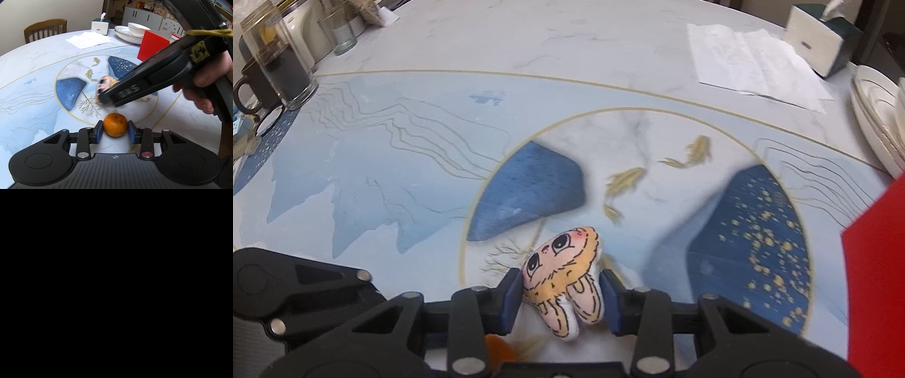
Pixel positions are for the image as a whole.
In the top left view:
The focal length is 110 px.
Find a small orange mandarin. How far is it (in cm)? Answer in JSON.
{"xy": [115, 124], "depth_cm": 13.7}
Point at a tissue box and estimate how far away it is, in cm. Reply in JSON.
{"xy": [100, 26], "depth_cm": 45.7}
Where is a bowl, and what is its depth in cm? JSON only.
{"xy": [137, 29], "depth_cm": 41.1}
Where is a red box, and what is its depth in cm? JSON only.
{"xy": [152, 46], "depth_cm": 29.9}
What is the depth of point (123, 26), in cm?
51.9
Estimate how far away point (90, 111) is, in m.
0.188
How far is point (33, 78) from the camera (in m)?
0.217
